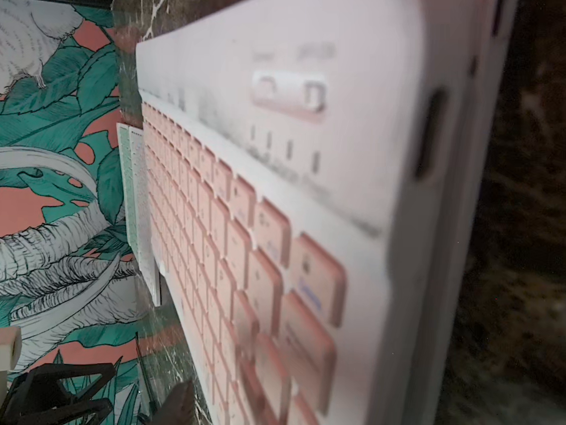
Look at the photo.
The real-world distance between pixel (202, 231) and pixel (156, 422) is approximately 7.4 centimetres.
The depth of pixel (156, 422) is 7.5 centimetres.
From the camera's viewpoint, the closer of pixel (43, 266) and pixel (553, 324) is pixel (553, 324).
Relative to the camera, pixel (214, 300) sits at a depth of 12.8 centimetres.
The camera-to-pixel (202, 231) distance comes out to 13.9 centimetres.
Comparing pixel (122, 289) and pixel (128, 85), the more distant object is pixel (122, 289).
